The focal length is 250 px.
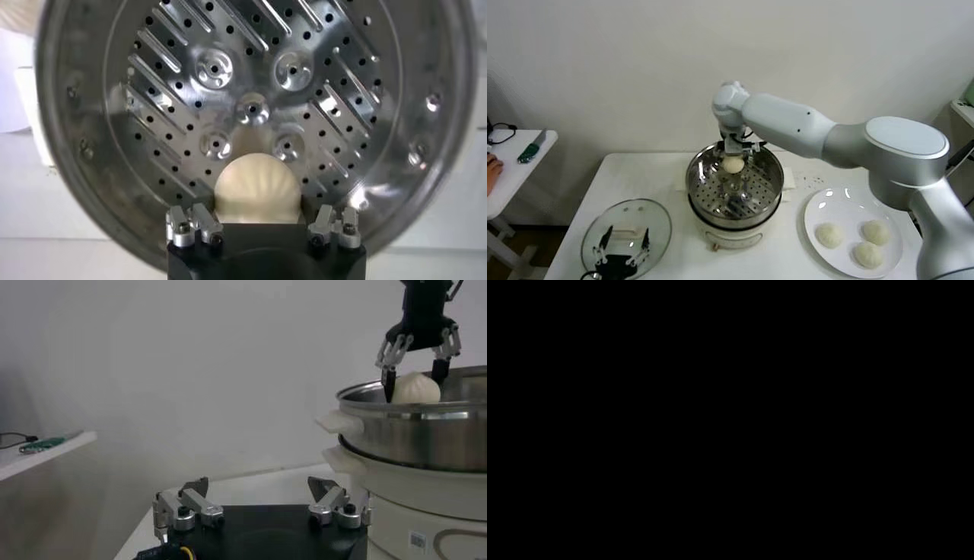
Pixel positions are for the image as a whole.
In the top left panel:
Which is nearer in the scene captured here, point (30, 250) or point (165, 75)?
point (165, 75)

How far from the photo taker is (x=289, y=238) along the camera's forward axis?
0.503 feet

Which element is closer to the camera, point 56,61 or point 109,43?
point 56,61

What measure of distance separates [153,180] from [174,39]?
0.482 feet

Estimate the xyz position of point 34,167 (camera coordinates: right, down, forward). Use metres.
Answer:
(-0.360, 0.041, 0.423)

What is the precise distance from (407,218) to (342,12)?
7.14 inches

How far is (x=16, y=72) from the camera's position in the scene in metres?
0.190

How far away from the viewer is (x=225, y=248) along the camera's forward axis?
143 millimetres

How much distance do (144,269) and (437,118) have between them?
1.493 feet

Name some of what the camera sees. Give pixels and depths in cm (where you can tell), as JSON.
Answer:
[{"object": "perforated tray", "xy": [229, 91], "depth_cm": 24.5}, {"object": "pleated baozi", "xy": [256, 186]}]

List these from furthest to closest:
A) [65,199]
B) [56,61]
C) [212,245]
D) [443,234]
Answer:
[443,234] > [65,199] > [56,61] > [212,245]

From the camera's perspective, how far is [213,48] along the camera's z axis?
0.755 feet

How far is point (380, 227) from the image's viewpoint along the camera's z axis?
21.0 cm

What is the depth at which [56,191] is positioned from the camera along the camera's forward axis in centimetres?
43.9

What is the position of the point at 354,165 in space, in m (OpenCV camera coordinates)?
(0.115, 0.023, 0.266)

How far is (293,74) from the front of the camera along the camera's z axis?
0.785 ft

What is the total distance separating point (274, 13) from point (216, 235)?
0.186 m

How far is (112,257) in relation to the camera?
44.2cm
